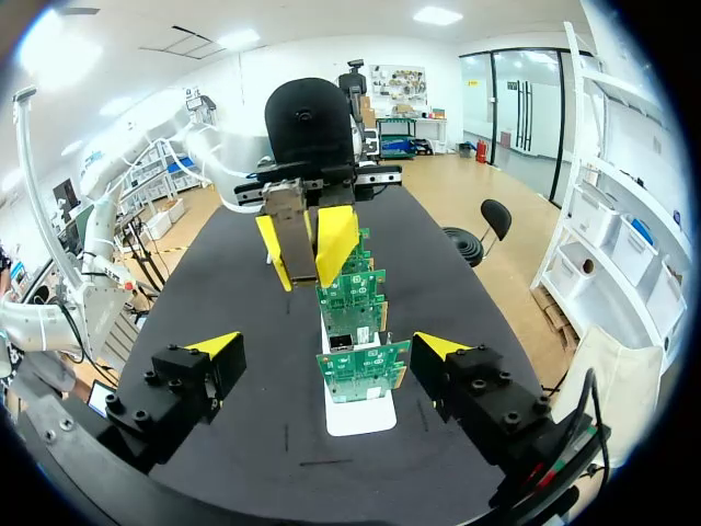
depth reading for the module seen at [294, 225] (m): 0.09
sensor-to-point [263, 412] distance (m): 0.23
the green boards seen at [356, 317] camera distance (m): 0.24
depth to point [282, 68] (m): 2.75
point [315, 61] depth (m): 2.73
depth order point [462, 295] vs point [367, 69] - farther: point [367, 69]
